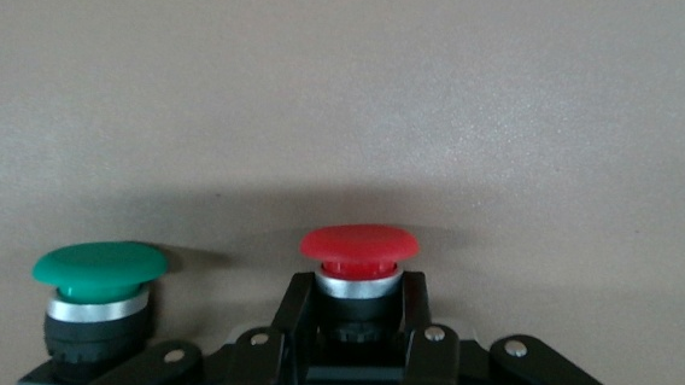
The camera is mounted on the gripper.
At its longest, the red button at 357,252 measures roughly 37mm.
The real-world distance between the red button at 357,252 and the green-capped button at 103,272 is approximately 85mm.
